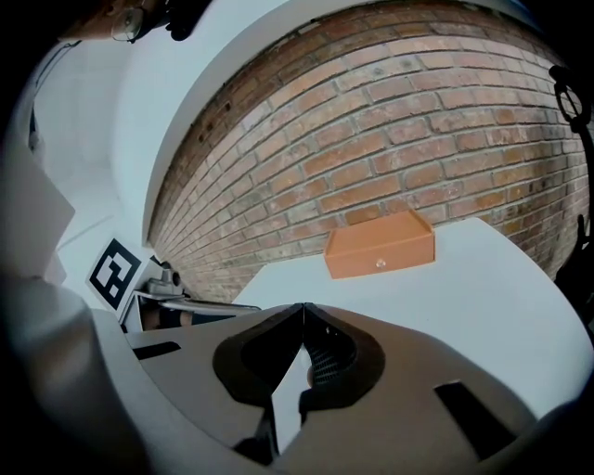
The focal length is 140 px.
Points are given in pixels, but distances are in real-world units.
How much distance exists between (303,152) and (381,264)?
1.142 feet

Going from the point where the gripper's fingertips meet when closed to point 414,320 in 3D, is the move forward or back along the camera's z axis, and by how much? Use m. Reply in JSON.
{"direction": "forward", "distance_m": 0.056}

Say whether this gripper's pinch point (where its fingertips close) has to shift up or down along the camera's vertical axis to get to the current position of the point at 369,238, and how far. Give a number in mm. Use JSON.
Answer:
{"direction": "up", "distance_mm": 47}

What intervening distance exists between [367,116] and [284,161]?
255 mm

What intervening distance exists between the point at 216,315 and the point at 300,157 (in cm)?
40.1

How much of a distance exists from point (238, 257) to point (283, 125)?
60.5 cm

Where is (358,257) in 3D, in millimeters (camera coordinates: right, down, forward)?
(122, 46, 287)

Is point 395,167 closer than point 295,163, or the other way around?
point 395,167

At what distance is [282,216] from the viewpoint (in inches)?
18.74

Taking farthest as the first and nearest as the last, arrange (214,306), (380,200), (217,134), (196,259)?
1. (196,259)
2. (217,134)
3. (380,200)
4. (214,306)

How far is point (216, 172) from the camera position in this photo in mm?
492

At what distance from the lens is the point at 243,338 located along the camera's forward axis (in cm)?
5.7

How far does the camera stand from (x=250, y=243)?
0.597m

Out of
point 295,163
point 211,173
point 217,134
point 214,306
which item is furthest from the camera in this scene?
point 211,173

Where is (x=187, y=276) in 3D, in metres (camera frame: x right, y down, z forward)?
(-1.234, 0.430, 1.236)

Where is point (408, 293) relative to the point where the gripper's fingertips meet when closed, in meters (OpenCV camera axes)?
(0.200, 0.051, 0.100)

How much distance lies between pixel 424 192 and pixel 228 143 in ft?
2.087

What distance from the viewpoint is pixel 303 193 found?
1.355 ft

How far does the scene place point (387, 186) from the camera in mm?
321

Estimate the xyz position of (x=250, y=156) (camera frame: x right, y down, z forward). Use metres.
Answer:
(-0.171, -0.265, 0.414)

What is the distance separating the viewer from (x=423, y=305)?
172 millimetres

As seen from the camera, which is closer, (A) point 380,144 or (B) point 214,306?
(B) point 214,306

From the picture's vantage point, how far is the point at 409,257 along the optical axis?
0.244m

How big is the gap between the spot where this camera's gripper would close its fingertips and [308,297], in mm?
239

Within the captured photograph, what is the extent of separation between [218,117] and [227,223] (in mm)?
436

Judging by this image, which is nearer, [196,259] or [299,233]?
[299,233]

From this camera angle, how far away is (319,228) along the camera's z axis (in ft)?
1.469
